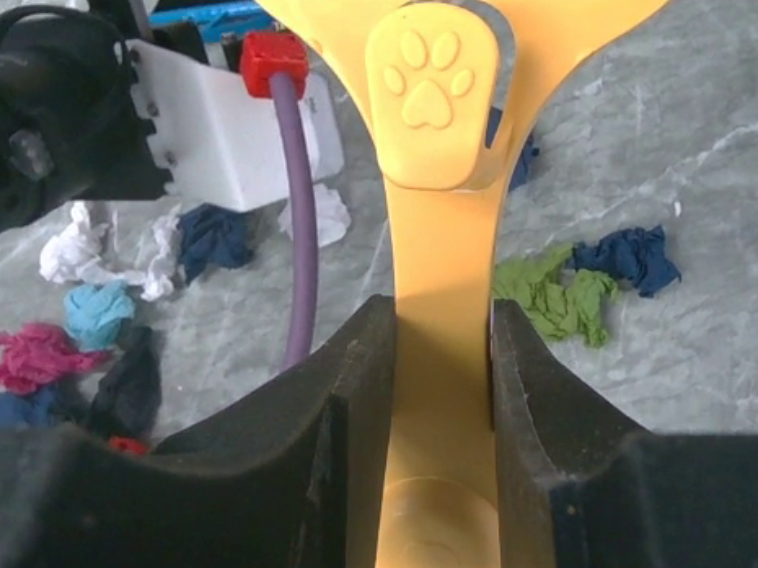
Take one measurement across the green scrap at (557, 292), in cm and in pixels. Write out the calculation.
Physical size ≈ 6.3 cm
Endpoints: (512, 258), (607, 330)
Size in pixels = √((607 − 512)² + (330 − 258)²) = 119 px
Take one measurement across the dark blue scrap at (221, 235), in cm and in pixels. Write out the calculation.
Physical size ≈ 4.1 cm
Endpoints: (182, 248), (248, 227)
Size in pixels = √((248 − 182)² + (248 − 227)²) = 69 px
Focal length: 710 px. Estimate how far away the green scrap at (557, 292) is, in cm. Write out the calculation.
Depth = focal length × physical size ÷ size in pixels = 710 × 6.3 ÷ 119 = 37.6 cm
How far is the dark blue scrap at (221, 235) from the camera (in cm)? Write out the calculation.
Depth = focal length × physical size ÷ size in pixels = 710 × 4.1 ÷ 69 = 42.2 cm
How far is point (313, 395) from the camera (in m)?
0.090
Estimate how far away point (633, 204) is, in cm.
39.1
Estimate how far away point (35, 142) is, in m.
0.237
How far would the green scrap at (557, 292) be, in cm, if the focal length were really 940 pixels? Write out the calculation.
Depth = focal length × physical size ÷ size in pixels = 940 × 6.3 ÷ 119 = 49.8 cm
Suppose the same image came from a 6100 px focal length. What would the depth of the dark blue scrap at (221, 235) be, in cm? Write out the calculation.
Depth = focal length × physical size ÷ size in pixels = 6100 × 4.1 ÷ 69 = 362.5 cm
